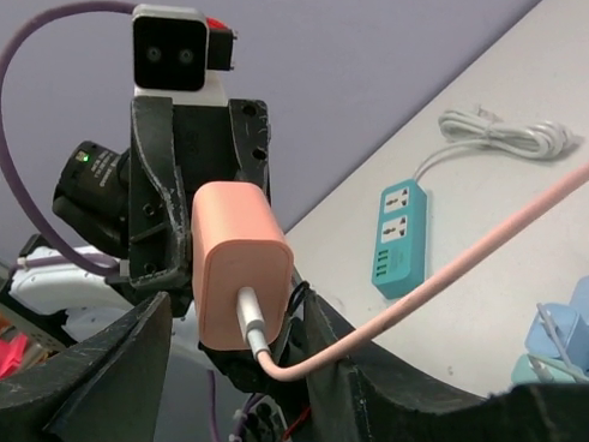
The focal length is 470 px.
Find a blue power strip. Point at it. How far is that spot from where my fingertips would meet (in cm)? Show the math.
Where the fingertips would meet: pixel (234, 304), depth: about 14.9 cm
Blue power strip: pixel (401, 233), depth: about 55.5 cm
Ahead = object depth - fingertip depth = 55.5 - 14.9 = 40.6 cm
Right of the fingertips: about 18.1 cm
Down from the fingertips: about -3.3 cm
Distance = sqrt(ahead^2 + right^2 + down^2) = sqrt(40.6^2 + 18.1^2 + (-3.3)^2) = 44.6 cm
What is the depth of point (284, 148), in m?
0.734
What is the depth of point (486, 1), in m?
0.696
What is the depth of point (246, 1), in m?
0.627
